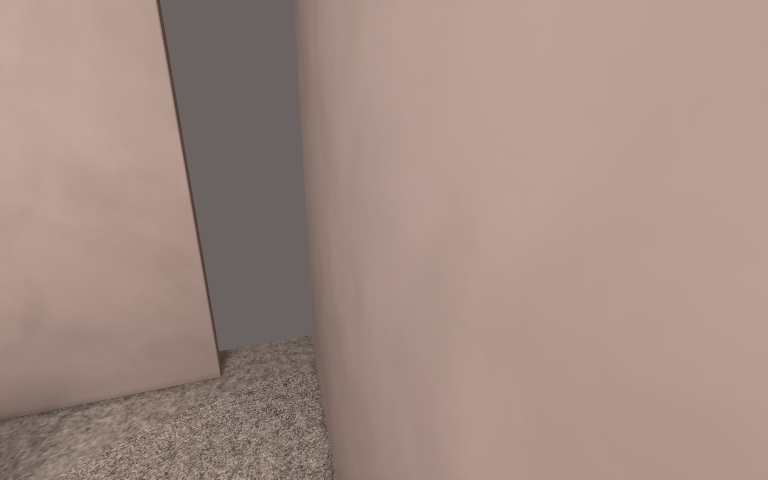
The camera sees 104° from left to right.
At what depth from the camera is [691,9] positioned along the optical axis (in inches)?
4.27

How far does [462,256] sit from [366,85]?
1.190 ft

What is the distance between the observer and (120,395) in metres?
1.913

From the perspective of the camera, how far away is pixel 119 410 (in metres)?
1.825

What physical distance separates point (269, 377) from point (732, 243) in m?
2.407

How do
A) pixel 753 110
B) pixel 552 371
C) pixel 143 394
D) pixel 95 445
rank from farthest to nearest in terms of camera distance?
pixel 143 394 > pixel 95 445 > pixel 552 371 > pixel 753 110

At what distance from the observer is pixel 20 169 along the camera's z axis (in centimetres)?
146.1

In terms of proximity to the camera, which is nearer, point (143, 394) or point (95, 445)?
point (95, 445)

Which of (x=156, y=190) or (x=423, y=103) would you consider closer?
(x=423, y=103)

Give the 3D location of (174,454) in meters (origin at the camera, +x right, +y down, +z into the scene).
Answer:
(-1.097, 1.123, 1.573)

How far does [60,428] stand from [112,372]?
0.332 m

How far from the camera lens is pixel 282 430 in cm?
171.6

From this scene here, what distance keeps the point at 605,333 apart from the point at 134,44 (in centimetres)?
212.0

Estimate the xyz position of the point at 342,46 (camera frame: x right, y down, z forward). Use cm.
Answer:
(-8.7, -40.4, 62.7)

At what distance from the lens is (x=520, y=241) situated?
0.196 meters

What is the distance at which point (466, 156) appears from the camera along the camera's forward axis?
245 mm

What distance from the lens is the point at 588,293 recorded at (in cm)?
15.4

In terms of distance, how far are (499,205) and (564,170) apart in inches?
2.14

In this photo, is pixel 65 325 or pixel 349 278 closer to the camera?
pixel 349 278

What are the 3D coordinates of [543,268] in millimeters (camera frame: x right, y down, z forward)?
(96, 17, 180)

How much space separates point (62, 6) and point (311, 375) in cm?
235.2

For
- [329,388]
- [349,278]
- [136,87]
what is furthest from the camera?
[136,87]

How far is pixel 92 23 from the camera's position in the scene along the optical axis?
139.8 cm
